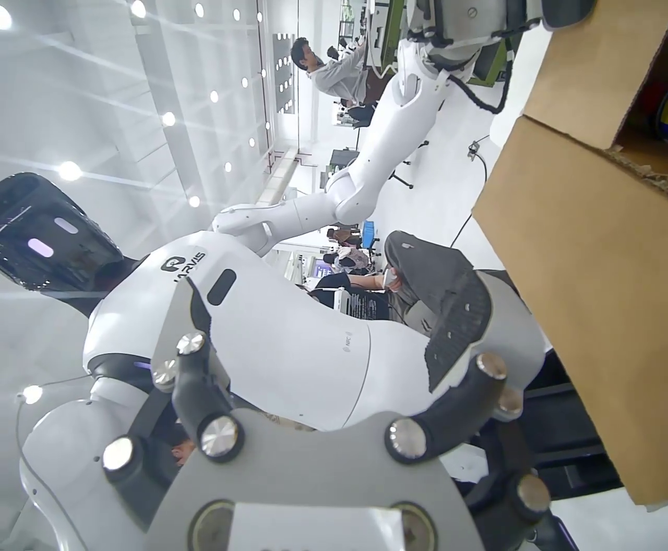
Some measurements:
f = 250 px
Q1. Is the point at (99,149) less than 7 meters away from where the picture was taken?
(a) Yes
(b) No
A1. a

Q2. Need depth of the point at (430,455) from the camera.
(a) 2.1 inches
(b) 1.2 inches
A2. a

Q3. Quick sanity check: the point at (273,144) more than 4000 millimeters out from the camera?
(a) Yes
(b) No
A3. a

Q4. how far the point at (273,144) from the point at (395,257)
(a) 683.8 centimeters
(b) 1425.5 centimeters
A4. a

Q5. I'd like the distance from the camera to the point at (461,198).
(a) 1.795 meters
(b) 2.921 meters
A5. a

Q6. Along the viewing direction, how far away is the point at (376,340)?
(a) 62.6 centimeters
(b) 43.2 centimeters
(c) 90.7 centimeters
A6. b

